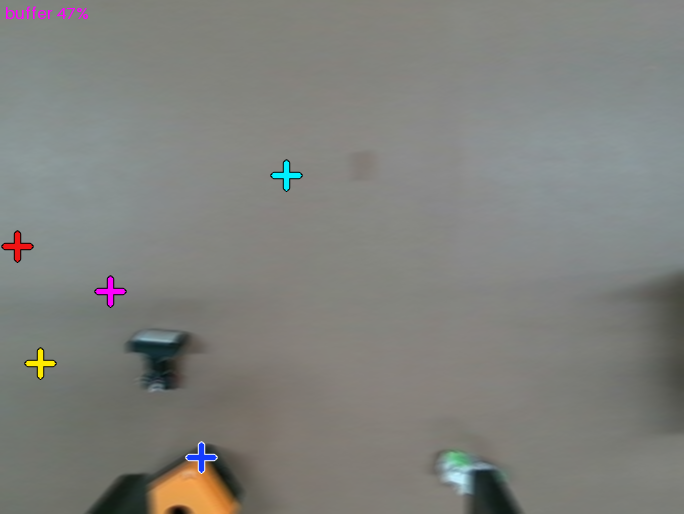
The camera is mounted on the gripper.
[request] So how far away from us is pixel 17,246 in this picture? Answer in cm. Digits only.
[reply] 57.4
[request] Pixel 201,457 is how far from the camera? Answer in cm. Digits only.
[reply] 55.4
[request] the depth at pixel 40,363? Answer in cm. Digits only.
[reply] 58.2
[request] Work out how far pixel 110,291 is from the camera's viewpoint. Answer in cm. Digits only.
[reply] 57.6
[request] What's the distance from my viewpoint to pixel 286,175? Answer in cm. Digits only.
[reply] 56.4
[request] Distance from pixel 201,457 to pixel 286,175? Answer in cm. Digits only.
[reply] 30.8
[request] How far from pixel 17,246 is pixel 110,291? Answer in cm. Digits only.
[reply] 10.9
